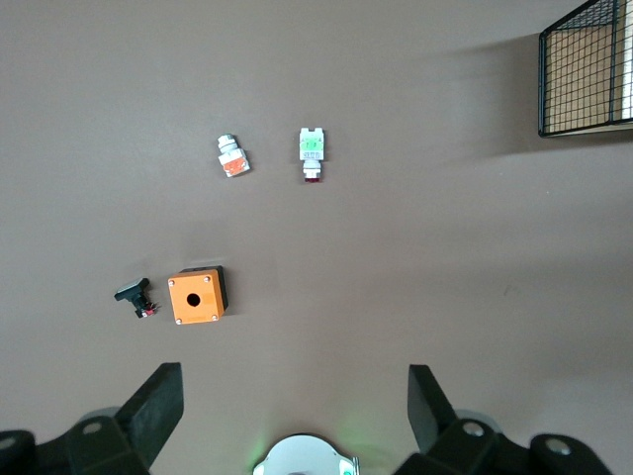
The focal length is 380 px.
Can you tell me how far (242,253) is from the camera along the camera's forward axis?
654 millimetres

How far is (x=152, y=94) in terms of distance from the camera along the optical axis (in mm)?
611

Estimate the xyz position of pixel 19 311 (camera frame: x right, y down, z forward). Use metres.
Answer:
(-0.536, 0.124, 0.678)

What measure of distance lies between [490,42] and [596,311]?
0.490 metres

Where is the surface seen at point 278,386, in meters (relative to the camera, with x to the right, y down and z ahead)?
(-0.075, 0.264, 0.698)

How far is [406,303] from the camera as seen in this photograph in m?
0.666

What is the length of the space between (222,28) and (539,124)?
52.5 cm

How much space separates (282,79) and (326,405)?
0.570 meters

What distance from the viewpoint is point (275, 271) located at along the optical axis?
25.95 inches

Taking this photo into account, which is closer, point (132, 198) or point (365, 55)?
point (365, 55)

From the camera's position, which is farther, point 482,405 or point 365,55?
point 482,405

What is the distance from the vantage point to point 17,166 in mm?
633

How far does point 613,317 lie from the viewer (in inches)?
26.23

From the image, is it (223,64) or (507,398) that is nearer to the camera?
(223,64)

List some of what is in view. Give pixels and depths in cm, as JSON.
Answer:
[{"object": "red button", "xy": [313, 149], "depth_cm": 59.6}, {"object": "orange block", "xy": [197, 297], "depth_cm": 61.7}]

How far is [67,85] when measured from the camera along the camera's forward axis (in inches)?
24.02

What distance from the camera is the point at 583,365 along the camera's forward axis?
0.682 m

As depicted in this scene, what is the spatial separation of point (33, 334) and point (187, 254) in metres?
0.326
